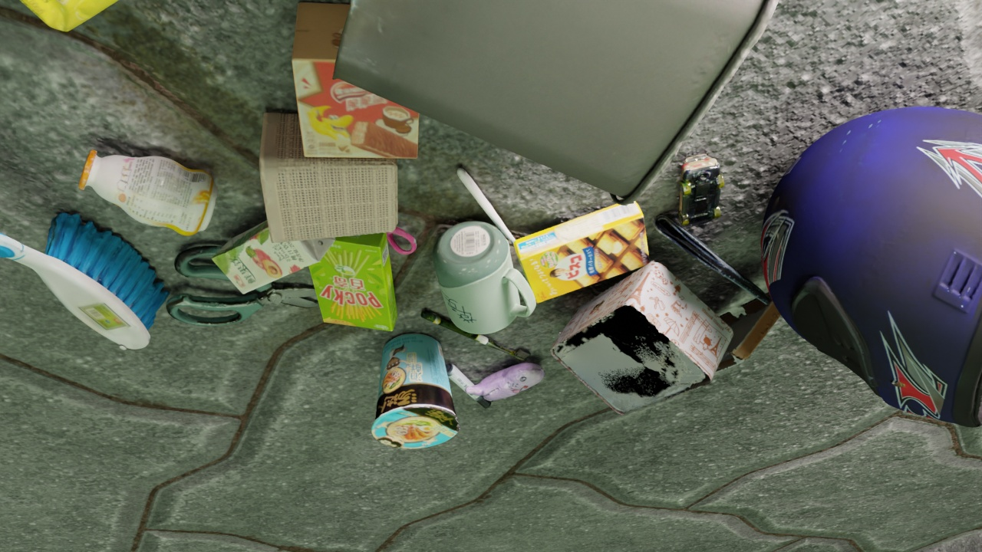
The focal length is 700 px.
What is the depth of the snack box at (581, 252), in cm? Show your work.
Edges: (524, 272), (646, 229)
Physical span ~ 14.3 cm
Span in the image = sqrt((646 - 524)**2 + (272 - 229)**2) = 129 px
Distance from the camera = focal length * physical span / span in the image = 700 * 14.3 / 129 = 77.6 cm
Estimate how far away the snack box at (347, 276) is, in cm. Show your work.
Edges: (358, 235), (358, 327)
Physical span ~ 10.1 cm
Span in the image = 327 - 235 = 92 px
Distance from the camera = focal length * physical span / span in the image = 700 * 10.1 / 92 = 76.8 cm
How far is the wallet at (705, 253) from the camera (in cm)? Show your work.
Edges: (657, 216), (765, 305)
Physical span ~ 15.2 cm
Span in the image = sqrt((765 - 657)**2 + (305 - 216)**2) = 140 px
Distance from the camera = focal length * physical span / span in the image = 700 * 15.2 / 140 = 76.0 cm
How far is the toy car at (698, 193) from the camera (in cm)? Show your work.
Edges: (703, 154), (700, 223)
Physical span ~ 7.2 cm
Span in the image = sqrt((703 - 700)**2 + (223 - 154)**2) = 69 px
Distance from the camera = focal length * physical span / span in the image = 700 * 7.2 / 69 = 73.0 cm
